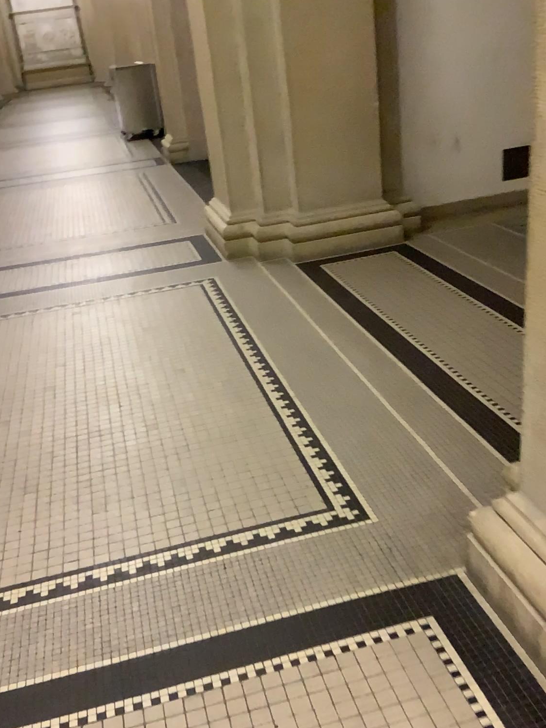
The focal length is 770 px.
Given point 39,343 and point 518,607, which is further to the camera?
point 39,343

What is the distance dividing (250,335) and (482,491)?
1658 mm

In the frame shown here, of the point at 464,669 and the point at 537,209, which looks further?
the point at 464,669

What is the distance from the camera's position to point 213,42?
184 inches

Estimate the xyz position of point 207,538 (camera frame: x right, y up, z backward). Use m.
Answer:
(-0.19, -0.51, -2.23)

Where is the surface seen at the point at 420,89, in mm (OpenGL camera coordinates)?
(923, 1712, -4881)

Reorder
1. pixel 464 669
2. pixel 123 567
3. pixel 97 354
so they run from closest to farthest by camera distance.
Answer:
pixel 464 669, pixel 123 567, pixel 97 354

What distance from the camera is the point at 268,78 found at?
4.60 metres

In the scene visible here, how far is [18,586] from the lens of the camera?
213 cm

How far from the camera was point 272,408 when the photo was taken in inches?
117

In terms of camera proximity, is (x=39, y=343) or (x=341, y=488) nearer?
(x=341, y=488)

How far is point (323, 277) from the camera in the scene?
441 cm

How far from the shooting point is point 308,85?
451 cm

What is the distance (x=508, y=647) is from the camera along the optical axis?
5.66 ft

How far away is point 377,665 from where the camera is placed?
5.62ft

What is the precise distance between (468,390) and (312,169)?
2.29 m

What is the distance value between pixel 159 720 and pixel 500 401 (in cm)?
168

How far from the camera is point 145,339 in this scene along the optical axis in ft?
12.6

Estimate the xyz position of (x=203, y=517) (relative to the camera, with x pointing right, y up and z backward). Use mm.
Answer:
(-211, -466, -2337)

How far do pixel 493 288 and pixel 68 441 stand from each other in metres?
2.22

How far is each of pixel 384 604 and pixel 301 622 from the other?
0.70ft

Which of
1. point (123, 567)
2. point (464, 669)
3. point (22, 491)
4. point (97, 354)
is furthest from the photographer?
point (97, 354)

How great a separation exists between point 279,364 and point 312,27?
7.06 feet
